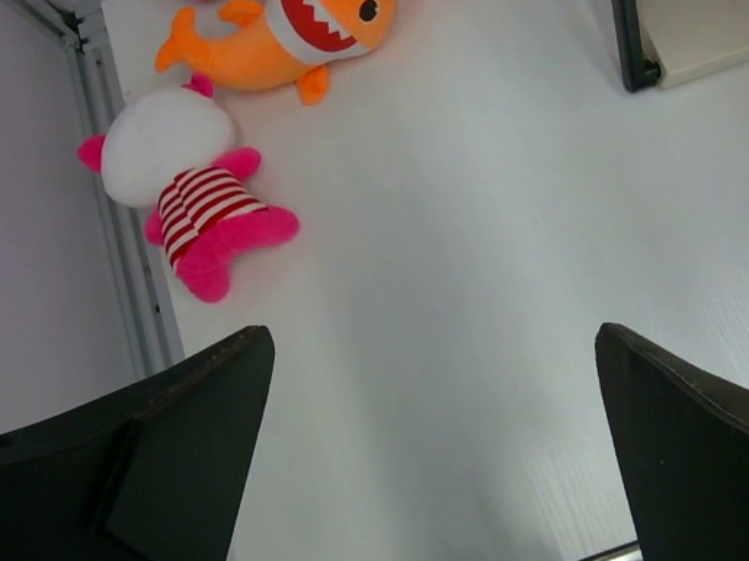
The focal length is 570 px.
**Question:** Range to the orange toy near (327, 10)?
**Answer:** ~496 mm

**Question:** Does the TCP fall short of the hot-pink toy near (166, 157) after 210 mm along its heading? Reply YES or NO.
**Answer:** YES

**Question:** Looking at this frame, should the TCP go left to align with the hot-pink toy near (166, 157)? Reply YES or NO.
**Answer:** YES

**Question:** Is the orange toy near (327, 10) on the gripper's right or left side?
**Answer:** left

